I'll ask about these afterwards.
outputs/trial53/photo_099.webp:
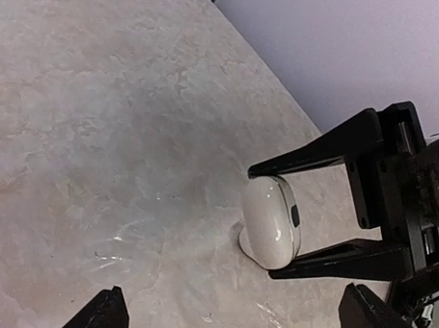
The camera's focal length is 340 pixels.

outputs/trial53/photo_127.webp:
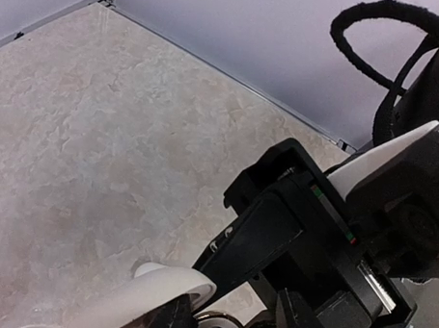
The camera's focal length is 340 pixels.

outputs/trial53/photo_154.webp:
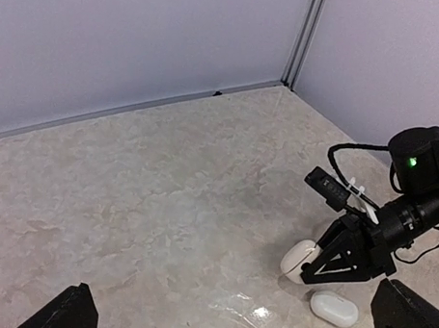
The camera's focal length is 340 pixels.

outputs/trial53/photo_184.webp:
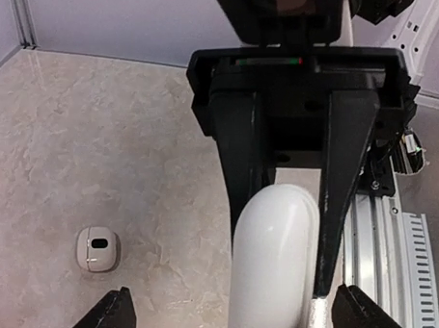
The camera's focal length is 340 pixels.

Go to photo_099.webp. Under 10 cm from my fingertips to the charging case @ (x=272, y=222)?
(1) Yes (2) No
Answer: 1
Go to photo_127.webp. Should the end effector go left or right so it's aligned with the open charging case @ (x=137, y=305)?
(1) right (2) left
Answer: 2
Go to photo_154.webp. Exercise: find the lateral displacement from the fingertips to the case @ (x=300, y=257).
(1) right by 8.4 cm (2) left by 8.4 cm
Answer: 1
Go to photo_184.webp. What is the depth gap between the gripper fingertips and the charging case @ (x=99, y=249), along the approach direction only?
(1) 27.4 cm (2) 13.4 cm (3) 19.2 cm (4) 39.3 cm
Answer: 3
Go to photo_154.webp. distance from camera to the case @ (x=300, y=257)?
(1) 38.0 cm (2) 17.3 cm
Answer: 1
